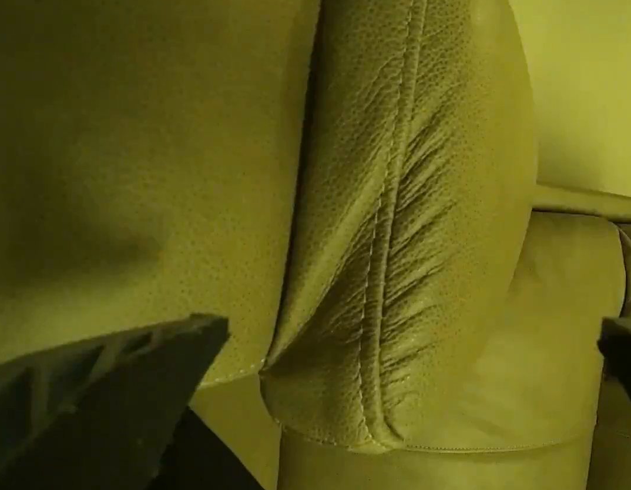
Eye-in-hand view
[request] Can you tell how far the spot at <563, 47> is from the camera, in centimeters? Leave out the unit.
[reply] 110.6
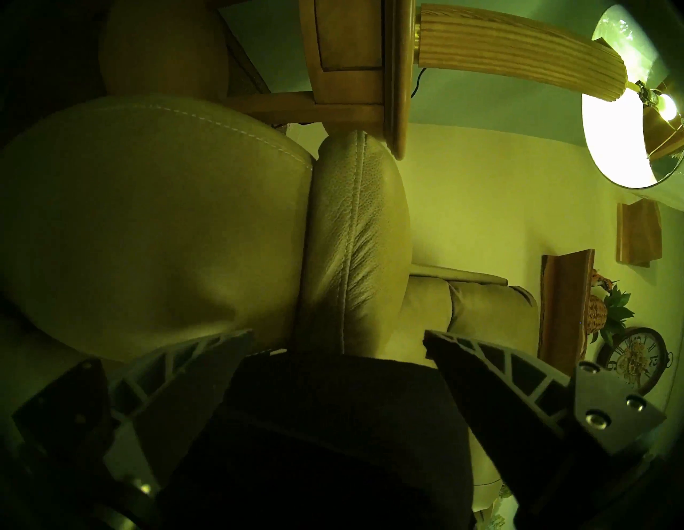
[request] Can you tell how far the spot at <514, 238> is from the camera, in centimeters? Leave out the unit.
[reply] 111.0
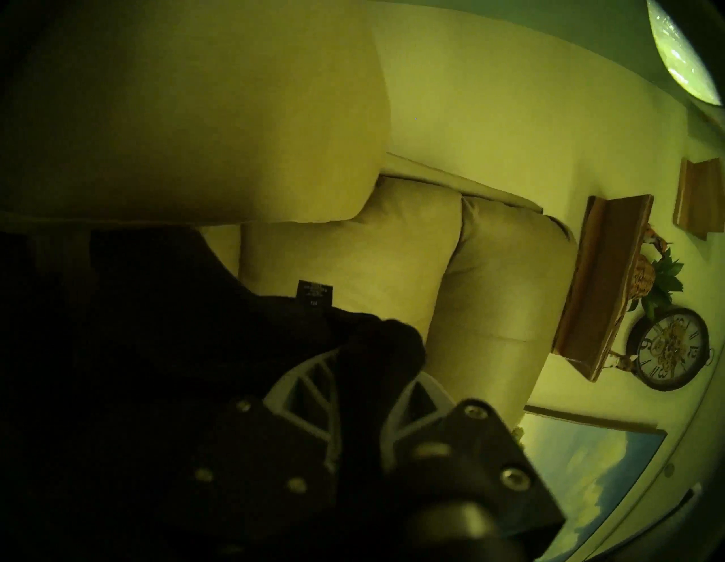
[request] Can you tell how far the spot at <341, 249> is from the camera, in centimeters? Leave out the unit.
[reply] 42.4
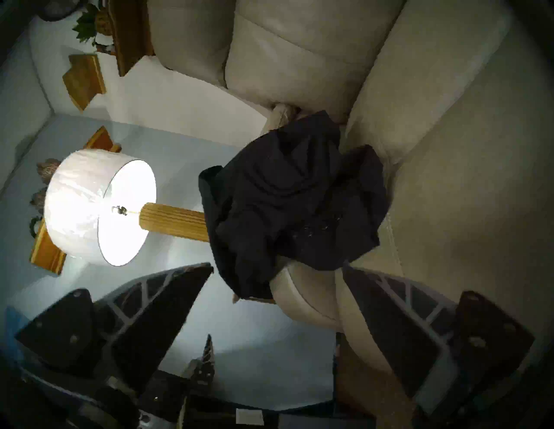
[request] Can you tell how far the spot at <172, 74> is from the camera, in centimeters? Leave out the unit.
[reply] 111.1
